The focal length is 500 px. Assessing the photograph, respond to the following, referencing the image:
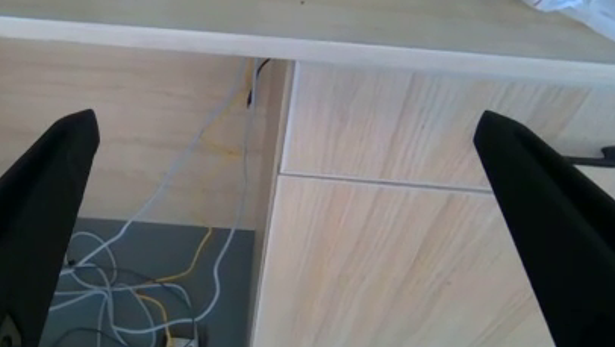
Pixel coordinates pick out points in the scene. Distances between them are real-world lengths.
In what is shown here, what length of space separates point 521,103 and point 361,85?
0.126 m

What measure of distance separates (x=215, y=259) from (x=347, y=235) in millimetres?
782

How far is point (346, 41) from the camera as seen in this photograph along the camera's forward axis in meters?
0.353

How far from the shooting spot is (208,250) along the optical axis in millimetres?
1259

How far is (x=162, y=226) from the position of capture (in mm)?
1280

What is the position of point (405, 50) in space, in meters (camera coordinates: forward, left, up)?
(0.356, -0.069, 0.087)

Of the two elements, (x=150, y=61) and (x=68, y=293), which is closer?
(x=150, y=61)

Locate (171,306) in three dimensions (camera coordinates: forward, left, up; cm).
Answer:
(116.1, 31.9, -31.4)

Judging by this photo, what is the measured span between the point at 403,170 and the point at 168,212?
3.077 ft

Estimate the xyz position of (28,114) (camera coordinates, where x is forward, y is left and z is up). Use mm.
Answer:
(1006, 600, 125)

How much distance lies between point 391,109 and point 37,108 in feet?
2.873

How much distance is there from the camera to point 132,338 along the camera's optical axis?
1.111 meters

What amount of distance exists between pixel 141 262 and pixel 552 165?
3.994 feet

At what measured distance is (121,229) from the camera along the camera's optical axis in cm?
126.3

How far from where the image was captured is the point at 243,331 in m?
1.152

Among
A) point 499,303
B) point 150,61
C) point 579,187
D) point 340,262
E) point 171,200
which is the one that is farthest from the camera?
point 171,200

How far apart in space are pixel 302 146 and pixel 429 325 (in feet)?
1.237

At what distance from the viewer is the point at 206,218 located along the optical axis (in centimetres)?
129.0

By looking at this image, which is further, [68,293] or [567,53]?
[68,293]

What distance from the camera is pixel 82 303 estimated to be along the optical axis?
114.1 cm

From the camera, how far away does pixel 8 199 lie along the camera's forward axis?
9.0 cm

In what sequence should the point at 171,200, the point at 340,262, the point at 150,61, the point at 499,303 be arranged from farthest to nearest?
the point at 171,200, the point at 150,61, the point at 499,303, the point at 340,262

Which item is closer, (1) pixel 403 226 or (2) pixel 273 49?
(2) pixel 273 49
